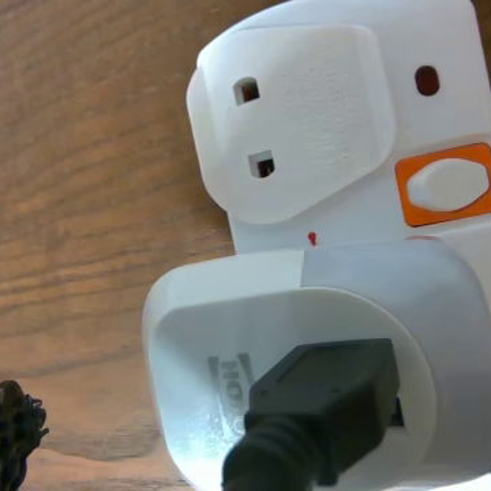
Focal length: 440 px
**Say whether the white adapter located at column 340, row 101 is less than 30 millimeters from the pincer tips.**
No.

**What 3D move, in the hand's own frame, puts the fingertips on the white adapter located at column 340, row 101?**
Right 24 millimeters; up 59 millimeters; forward 32 millimeters.

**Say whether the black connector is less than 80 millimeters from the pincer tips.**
Yes.

